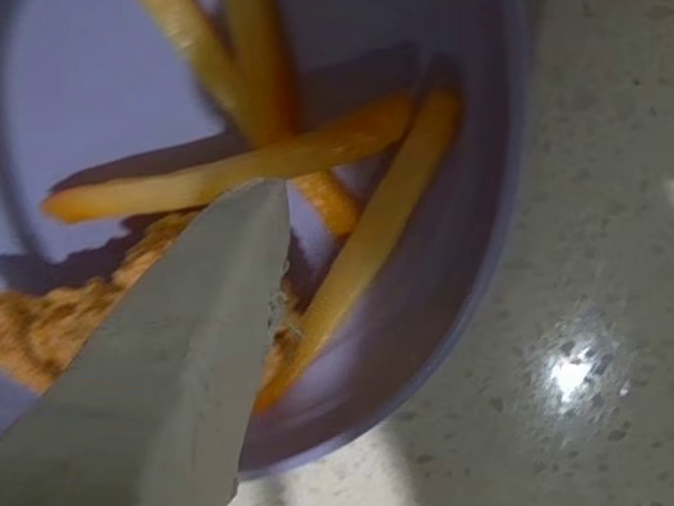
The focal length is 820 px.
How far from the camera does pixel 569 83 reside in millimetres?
163

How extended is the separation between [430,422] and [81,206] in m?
0.099

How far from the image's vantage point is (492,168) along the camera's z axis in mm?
159

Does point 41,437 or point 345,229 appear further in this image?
point 345,229

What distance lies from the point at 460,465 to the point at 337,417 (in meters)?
0.045

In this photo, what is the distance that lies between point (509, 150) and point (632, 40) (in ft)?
0.111

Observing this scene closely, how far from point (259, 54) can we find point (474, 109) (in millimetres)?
47

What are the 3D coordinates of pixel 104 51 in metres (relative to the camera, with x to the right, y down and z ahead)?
(-0.050, -0.044, 0.191)

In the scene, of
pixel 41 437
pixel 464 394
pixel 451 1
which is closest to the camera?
pixel 41 437

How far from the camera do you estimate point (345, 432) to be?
18.6 cm

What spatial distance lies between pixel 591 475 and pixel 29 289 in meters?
0.150

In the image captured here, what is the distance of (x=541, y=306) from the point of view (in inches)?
7.39

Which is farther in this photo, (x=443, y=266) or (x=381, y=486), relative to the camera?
(x=381, y=486)

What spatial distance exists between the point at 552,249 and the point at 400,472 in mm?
80

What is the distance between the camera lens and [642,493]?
20.2 cm

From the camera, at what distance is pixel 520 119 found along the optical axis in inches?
5.96

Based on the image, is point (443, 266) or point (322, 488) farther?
point (322, 488)

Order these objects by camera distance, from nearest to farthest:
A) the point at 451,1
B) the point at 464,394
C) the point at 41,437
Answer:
1. the point at 41,437
2. the point at 451,1
3. the point at 464,394

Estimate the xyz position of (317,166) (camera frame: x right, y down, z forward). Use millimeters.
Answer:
(-4, -18, 178)

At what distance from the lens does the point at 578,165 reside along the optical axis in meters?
0.170

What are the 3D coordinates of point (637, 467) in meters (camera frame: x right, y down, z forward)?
(0.076, 0.054, 0.199)

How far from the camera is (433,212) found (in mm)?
176

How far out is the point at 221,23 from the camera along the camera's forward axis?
180 millimetres
